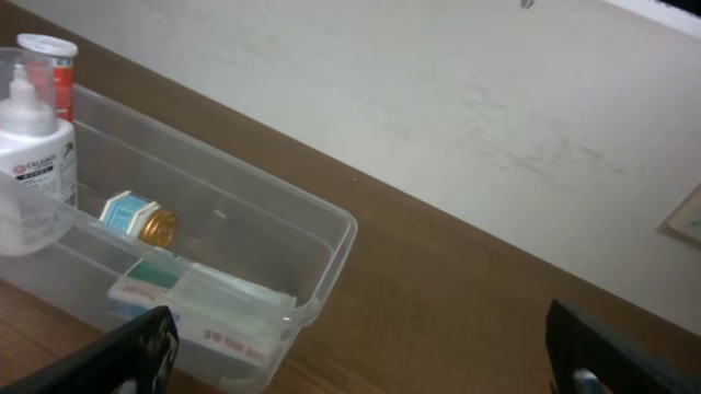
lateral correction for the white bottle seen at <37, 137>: left
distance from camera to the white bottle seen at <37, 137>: 23.2 centimeters
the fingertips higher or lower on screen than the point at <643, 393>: higher
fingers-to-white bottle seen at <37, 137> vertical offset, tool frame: up by 1.0 centimeters
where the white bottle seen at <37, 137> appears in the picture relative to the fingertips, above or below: above
